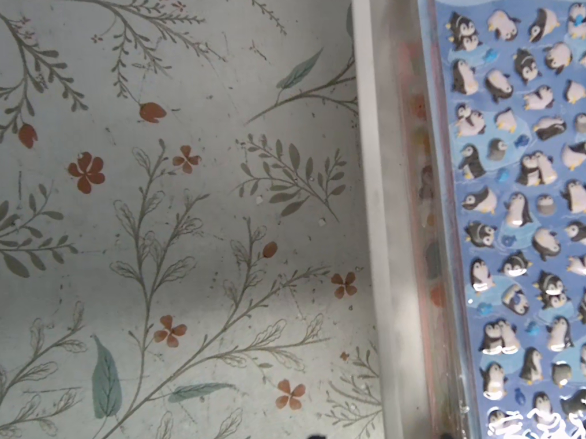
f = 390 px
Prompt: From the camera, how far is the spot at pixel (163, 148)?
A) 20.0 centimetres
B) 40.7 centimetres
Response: A) 20.0 centimetres

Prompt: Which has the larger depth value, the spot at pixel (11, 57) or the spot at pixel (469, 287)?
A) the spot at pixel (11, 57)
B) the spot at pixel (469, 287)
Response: A) the spot at pixel (11, 57)

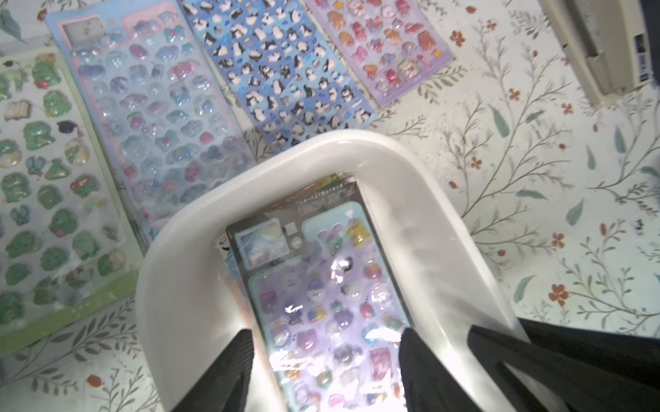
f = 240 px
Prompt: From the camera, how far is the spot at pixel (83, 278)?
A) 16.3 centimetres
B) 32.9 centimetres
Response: A) 16.3 centimetres

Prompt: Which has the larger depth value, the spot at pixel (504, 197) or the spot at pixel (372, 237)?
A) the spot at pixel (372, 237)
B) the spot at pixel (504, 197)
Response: B) the spot at pixel (504, 197)

